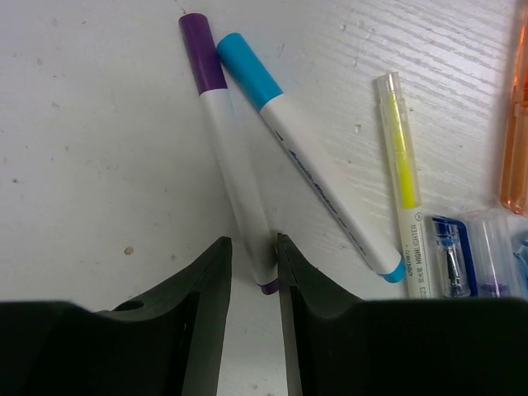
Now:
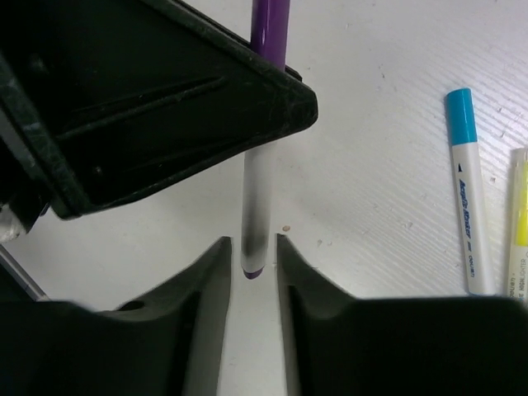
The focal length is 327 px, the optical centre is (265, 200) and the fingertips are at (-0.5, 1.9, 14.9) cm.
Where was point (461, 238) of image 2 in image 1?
[332, 214]
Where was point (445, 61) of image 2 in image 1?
out of view
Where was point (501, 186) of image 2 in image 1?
[369, 133]
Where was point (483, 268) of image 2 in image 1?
[371, 244]
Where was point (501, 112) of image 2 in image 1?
[346, 31]
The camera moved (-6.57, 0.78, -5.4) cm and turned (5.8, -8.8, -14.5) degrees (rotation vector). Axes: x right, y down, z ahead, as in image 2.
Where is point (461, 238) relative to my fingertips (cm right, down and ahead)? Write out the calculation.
In image 1: (332, 214)
Lens distortion: small
Without the rotation = (332, 214) rotated by (-5.8, 8.8, 14.5) degrees = (377, 272)
Shift in x = 377 - 461 = -84 px
Pixels from centre = 377 - 265 = 112 px
Depth = (focal length × move right - pixels from centre × move ahead) / shift = (327 × (-6.57) - 112 × (-5.4)) / (-84) = (-2148.39 - (-604.8)) / (-84) = -1543.59 / (-84) = 18.4 cm
Right of the camera ≈ 11.2 cm
Down from the camera ≈ 2.2 cm
Offset = (right, down, depth) - fingertips = (11.2, 2.2, 18.4) - (-0.5, 1.9, 14.9) = (11.7, 0.3, 3.5) cm
If I closed now, would that point be between the fingertips? no
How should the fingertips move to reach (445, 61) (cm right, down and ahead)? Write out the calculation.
In image 1: out of view, so can't triangulate
Depth by eye ≈ 18.5 cm
Right of the camera ≈ 10.4 cm
Down from the camera ≈ -8.0 cm
Offset = (right, down, depth) - fingertips = (10.4, -8.0, 18.5) - (-0.5, 1.9, 14.9) = (10.9, -9.9, 3.6) cm
If I closed now, would that point be between the fingertips? no
